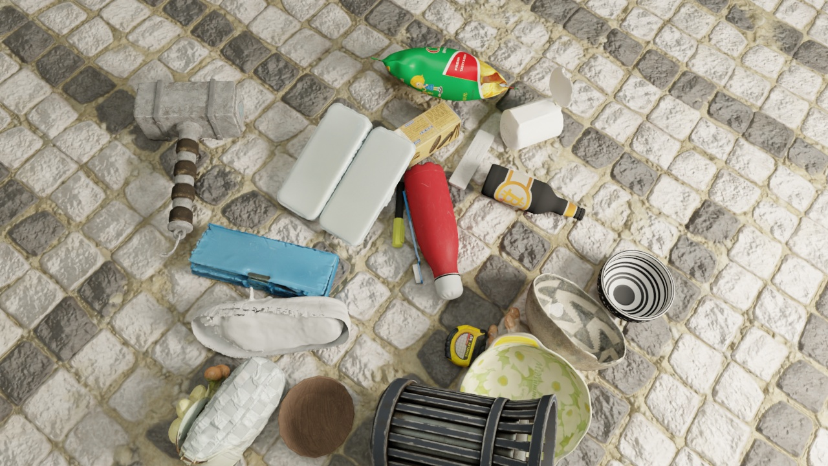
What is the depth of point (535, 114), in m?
1.028
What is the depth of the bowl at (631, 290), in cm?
98.5
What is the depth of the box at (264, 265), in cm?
97.8
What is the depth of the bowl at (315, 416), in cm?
88.5
